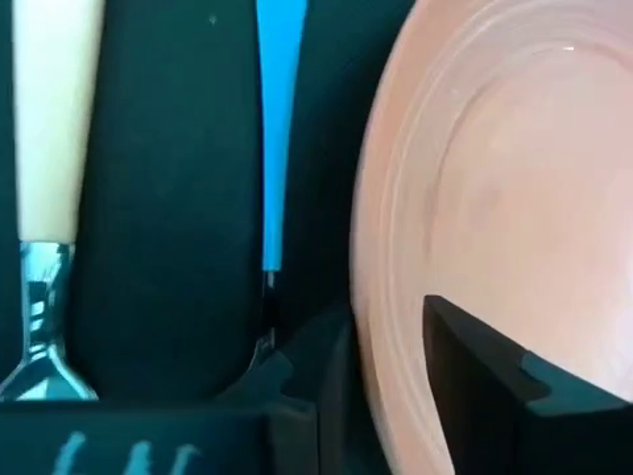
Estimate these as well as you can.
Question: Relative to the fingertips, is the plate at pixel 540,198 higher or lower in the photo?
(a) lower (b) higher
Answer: b

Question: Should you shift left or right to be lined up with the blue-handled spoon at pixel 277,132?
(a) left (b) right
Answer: a

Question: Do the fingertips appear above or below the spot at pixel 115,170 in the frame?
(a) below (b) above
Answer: a

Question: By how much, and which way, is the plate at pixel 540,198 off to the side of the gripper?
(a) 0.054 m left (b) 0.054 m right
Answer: b

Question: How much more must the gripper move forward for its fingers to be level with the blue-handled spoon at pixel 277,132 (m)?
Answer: 0.025 m

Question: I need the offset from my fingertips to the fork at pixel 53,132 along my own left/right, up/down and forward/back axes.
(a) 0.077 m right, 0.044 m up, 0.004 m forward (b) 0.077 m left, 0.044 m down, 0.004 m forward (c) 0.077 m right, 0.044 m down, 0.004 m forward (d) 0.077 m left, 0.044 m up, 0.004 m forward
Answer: d

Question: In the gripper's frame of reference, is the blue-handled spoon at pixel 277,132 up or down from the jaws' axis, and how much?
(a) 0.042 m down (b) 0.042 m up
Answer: b

